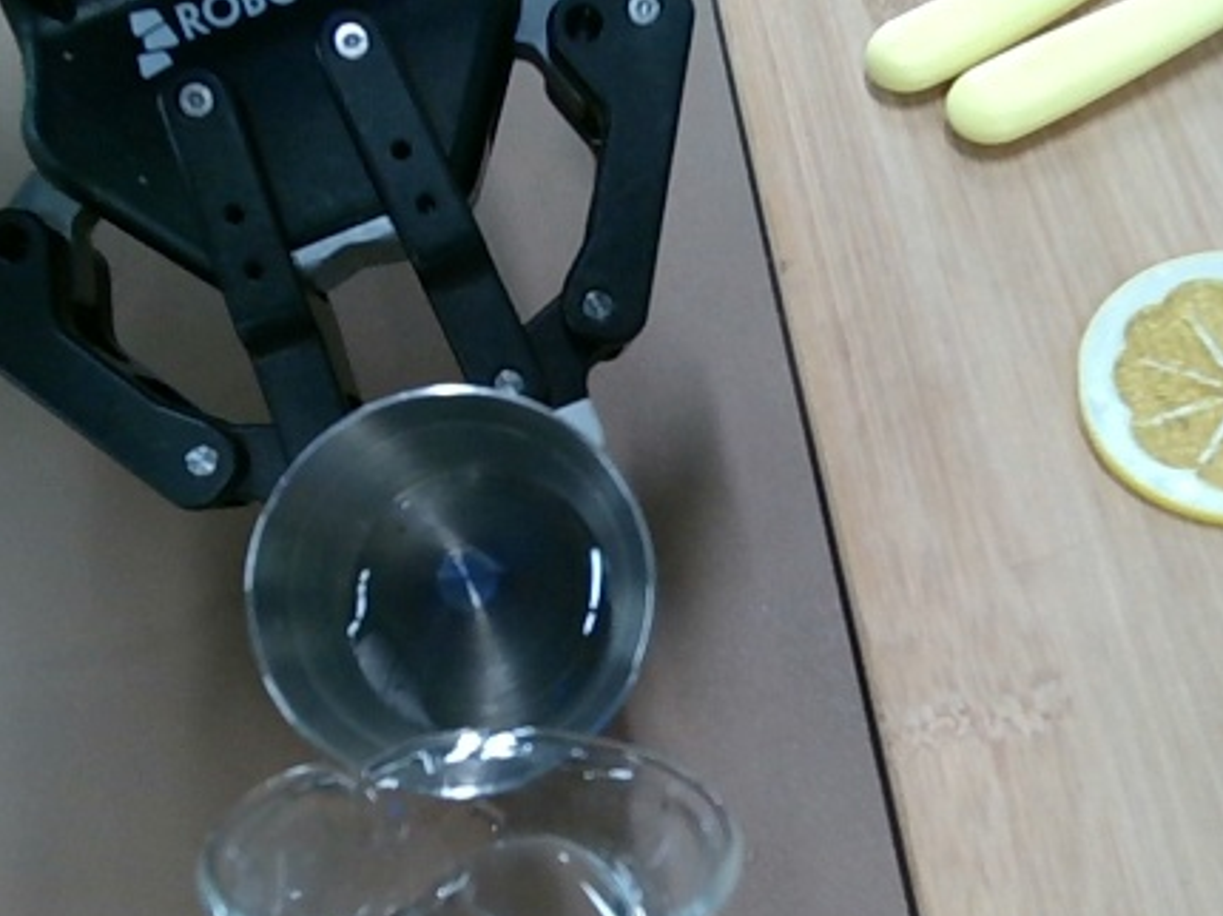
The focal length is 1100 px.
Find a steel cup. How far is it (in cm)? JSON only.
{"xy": [445, 598], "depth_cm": 15.9}
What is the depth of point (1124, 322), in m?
0.224
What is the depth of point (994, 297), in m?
0.239
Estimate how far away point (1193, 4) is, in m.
0.241
